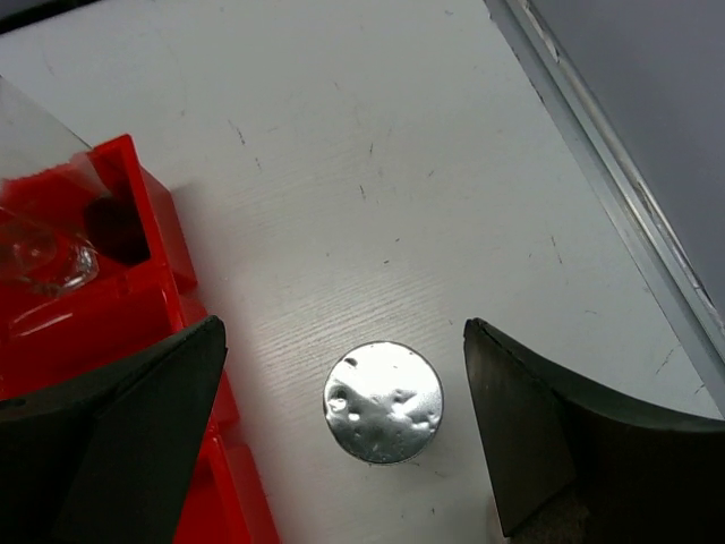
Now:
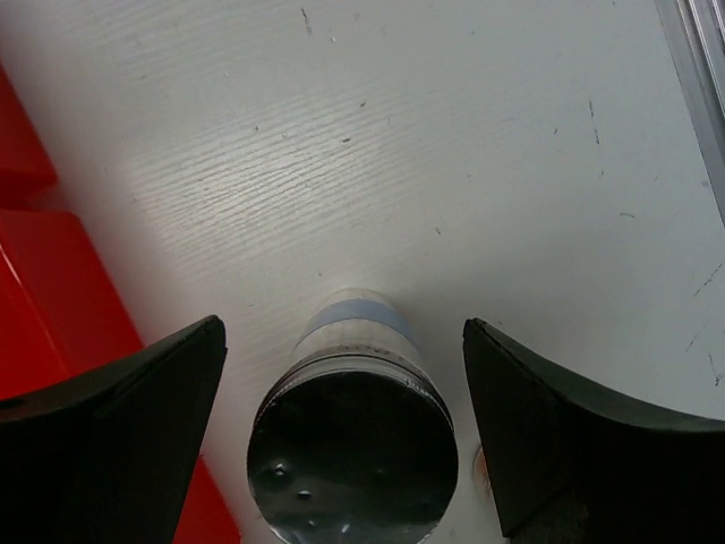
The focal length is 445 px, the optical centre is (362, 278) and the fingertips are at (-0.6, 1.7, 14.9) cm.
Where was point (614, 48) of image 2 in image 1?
[564, 205]
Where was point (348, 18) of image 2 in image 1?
[389, 190]
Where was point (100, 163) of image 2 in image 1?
[224, 275]
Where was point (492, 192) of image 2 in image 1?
[488, 295]
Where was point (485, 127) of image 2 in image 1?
[480, 253]
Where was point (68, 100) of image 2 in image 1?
[212, 238]
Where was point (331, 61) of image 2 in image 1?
[377, 215]
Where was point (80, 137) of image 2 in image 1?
[216, 259]
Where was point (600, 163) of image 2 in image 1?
[565, 276]
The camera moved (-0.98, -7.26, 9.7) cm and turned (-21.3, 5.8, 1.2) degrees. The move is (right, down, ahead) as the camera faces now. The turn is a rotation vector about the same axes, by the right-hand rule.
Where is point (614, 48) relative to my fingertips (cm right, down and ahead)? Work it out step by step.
In image 1: (564, 205)
Lens distortion: small
Corrected for the turn = (564, 205) rotated by (21.3, -5.8, -1.2) degrees = (532, 18)
Disparity in x = 532 − 614 = -82 px
Pixels from centre = 532 − 362 = 170 px
Depth = (focal length × move right − pixels from centre × move ahead) ÷ disparity = (445 × (-0.98) − 170 × 9.7) ÷ (-82) = (-436.1 − 1649) ÷ (-82) = -2085.1 ÷ (-82) = 25.4 cm
Right of the camera ≈ 14.5 cm
Down from the camera ≈ -13.3 cm
Offset = (right, down, depth) − fingertips = (14.5, -13.3, 25.4) − (-0.6, 1.7, 14.9) = (15.1, -15.0, 10.5) cm
Between the fingers? no
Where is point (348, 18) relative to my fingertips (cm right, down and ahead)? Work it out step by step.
In image 1: (389, 190)
Lens distortion: small, but there's too little parallax to triangulate reliably
Depth ≈ 24.5 cm
Right of the camera ≈ -0.8 cm
Down from the camera ≈ -14.5 cm
Offset = (right, down, depth) − fingertips = (-0.8, -14.5, 24.5) − (-0.6, 1.7, 14.9) = (-0.2, -16.2, 9.6) cm
Between the fingers? no
